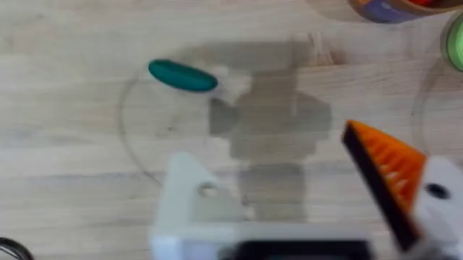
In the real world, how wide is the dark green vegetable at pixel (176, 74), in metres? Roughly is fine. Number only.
0.03
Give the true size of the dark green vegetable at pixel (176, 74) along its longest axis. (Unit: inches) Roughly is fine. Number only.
4
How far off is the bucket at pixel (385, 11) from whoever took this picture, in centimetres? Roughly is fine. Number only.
31
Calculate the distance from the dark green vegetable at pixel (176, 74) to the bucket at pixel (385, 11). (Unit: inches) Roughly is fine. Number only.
10
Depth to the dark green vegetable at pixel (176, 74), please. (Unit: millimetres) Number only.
339
